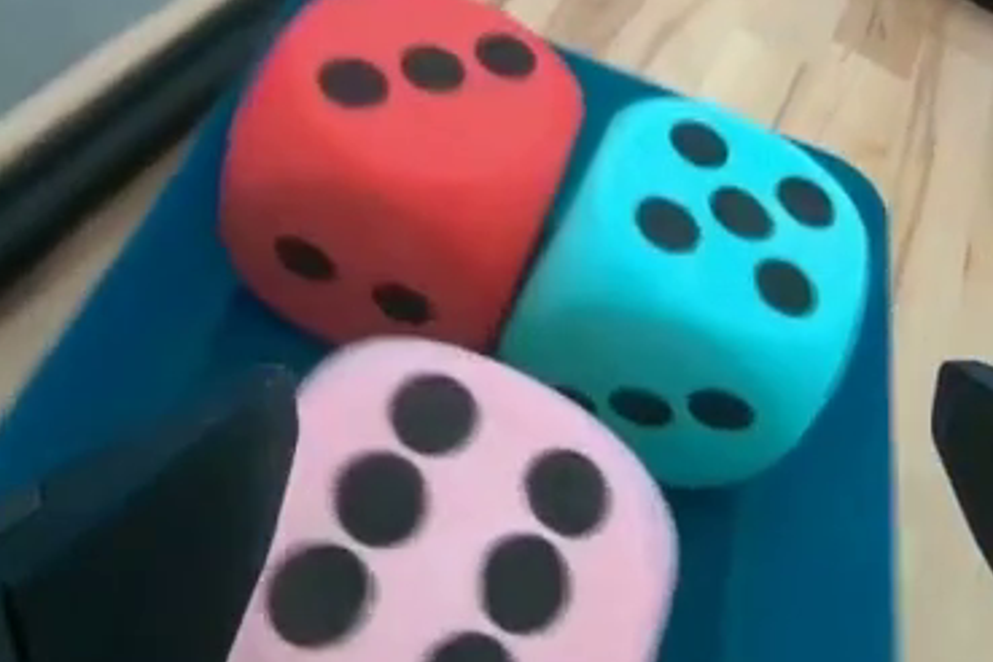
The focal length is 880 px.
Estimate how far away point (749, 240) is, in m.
0.218
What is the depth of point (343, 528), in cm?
15.1
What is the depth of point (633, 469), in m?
0.173
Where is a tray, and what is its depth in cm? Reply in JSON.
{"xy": [779, 641], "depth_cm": 22.5}
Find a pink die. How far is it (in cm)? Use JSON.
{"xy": [469, 577], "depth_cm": 15.1}
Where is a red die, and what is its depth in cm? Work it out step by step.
Pixel: (410, 117)
Opposite edges: (243, 103), (539, 226)
Size in pixels = √((539 − 243)² + (226 − 103)²) = 321 px
True size ≈ 7.6 cm
Depth = focal length × true size / size in pixels = 880 × 7.6 / 321 = 20.8 cm
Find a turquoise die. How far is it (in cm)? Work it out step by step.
Pixel: (684, 321)
Opposite edges: (559, 224), (840, 372)
Size in pixels = √((840 − 559)² + (372 − 224)²) = 318 px
True size ≈ 7.7 cm
Depth = focal length × true size / size in pixels = 880 × 7.7 / 318 = 21.3 cm
